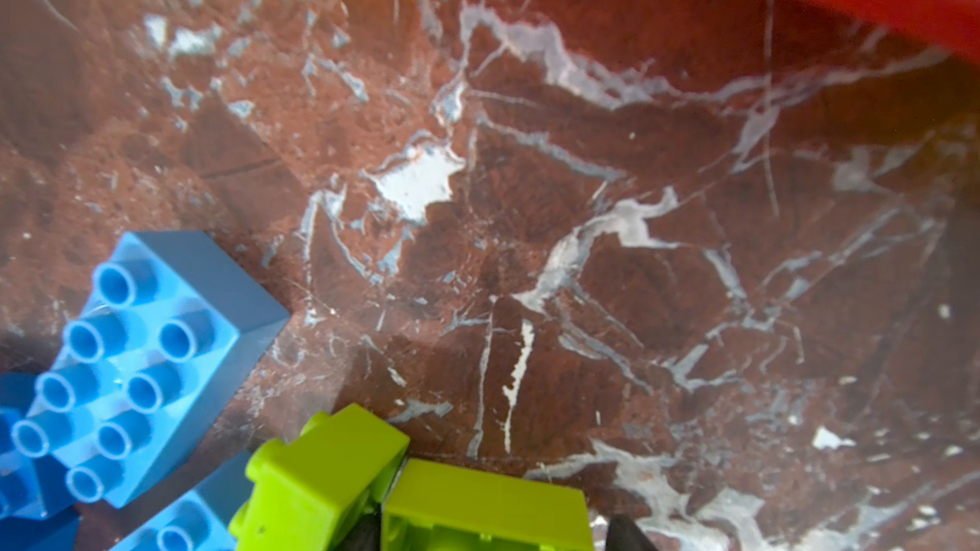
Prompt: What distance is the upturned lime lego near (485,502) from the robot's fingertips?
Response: 1.3 centimeters

